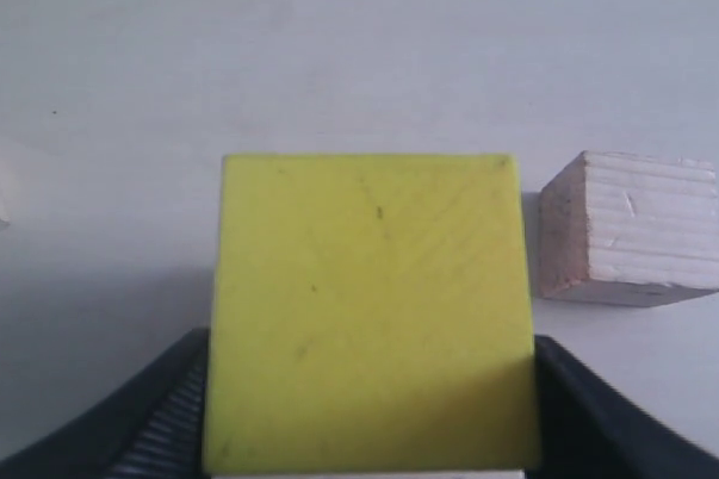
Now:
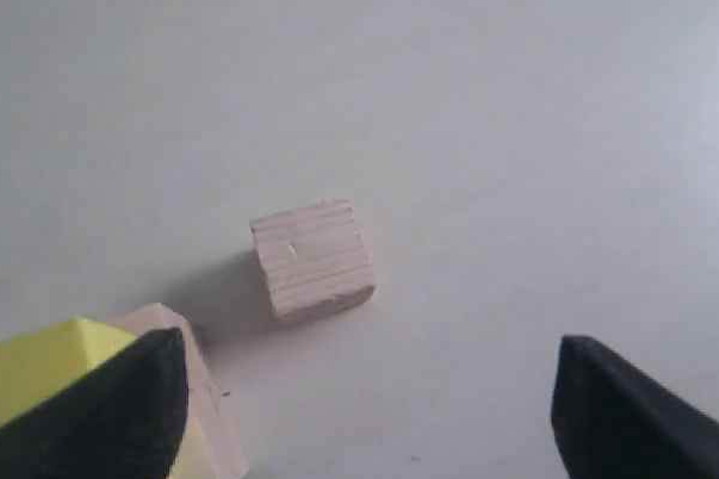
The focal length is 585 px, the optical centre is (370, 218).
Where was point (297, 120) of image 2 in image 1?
[625, 62]
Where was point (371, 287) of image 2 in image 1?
[714, 290]
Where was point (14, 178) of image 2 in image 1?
[296, 18]
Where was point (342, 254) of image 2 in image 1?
[693, 234]
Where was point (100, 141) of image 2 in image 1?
[396, 10]
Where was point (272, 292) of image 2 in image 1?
[591, 247]
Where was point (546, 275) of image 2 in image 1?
out of view
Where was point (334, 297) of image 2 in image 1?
[668, 284]
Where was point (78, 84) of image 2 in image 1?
out of view
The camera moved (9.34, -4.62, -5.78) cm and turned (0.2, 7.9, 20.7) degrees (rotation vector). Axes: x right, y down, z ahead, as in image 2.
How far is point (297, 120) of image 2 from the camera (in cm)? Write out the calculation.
Same point in image 1: (625, 62)
Lens distortion: small
Corrected for the turn = (625, 62) rotated by (-0.2, -7.9, -20.7) degrees = (469, 8)
Parallax in x = 469 − 297 = 172 px
Pixels from centre = 469 − 370 = 99 px
Depth = (focal length × move right − pixels from centre × move ahead) ÷ parallax = (585 × 9.34 − 99 × (-5.78)) ÷ 172 = (5463.9 − (-572.22)) ÷ 172 = 6036.12 ÷ 172 = 35.1 cm
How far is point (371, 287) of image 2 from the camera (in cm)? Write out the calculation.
Same point in image 1: (714, 290)
Lens distortion: small
Corrected for the turn = (714, 290) rotated by (-0.2, -7.9, -20.7) degrees = (618, 183)
Parallax in x = 618 − 371 = 247 px
Pixels from centre = 618 − 370 = 248 px
Depth = (focal length × move right − pixels from centre × move ahead) ÷ parallax = (585 × 9.34 − 248 × (-5.78)) ÷ 247 = (5463.9 − (-1433.44)) ÷ 247 = 6897.34 ÷ 247 = 27.9 cm
